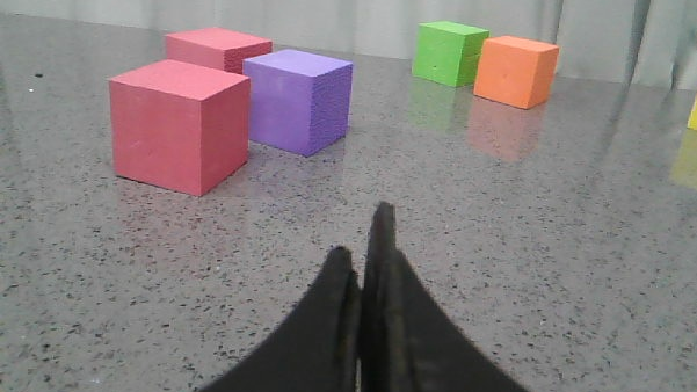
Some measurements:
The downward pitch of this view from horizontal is 27°.
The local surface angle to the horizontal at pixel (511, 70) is 90°.
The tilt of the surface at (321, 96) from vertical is 0°.
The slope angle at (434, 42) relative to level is 89°.
